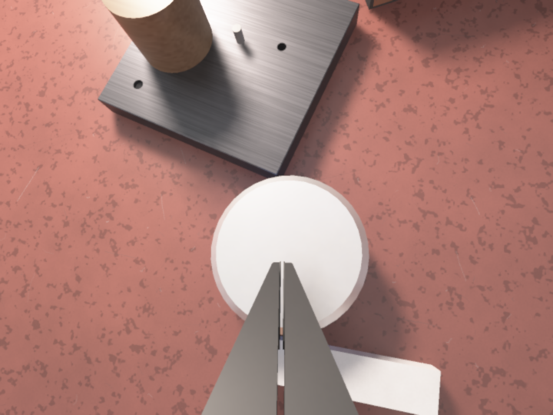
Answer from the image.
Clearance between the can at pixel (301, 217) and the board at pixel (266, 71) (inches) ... 0.2 inches
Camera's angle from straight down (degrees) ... 14 deg
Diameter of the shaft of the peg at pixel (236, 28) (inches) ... 0.2 inches
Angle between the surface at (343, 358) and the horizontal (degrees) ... 0 deg
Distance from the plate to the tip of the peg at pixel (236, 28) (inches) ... 0.5 inches
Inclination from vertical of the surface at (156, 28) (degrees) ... 0 deg
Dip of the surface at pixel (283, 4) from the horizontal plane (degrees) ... 0 deg
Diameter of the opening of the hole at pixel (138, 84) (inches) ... 0.3 inches
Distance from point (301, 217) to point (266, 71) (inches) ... 4.1 inches
